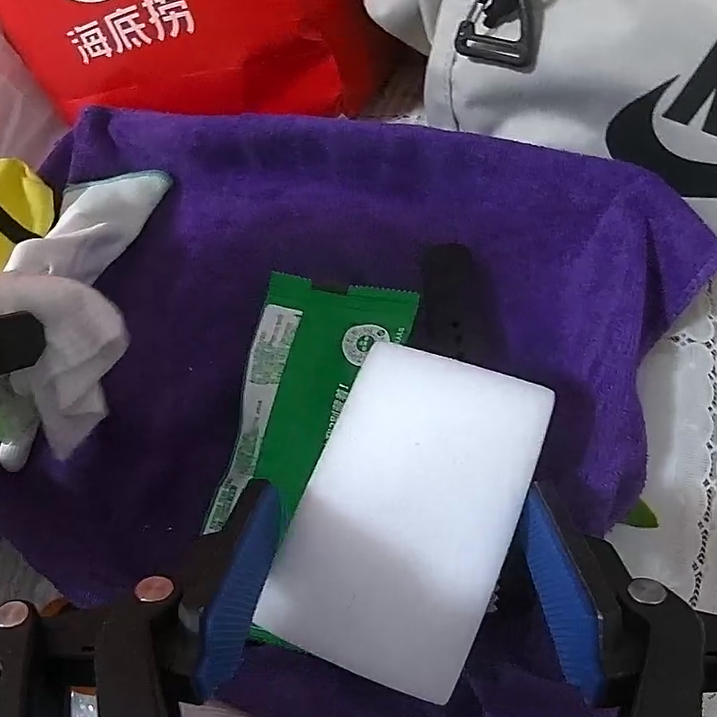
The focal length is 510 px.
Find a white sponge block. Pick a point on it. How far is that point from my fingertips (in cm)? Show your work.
Where the fingertips would meet: pixel (405, 500), depth ~ 12.9 cm
White sponge block: pixel (392, 554), depth ~ 10.7 cm
Forward = object depth - fingertip depth = 10.7 - 12.9 = -2.2 cm
Right of the fingertips ~ -0.3 cm
Down from the fingertips ~ 0.6 cm
Straight-line distance = sqrt(forward**2 + right**2 + down**2) = sqrt((-2.2)**2 + (-0.3)**2 + 0.6**2) = 2.3 cm
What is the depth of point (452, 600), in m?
0.101
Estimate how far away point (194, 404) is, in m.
0.181
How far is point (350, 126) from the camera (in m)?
0.204
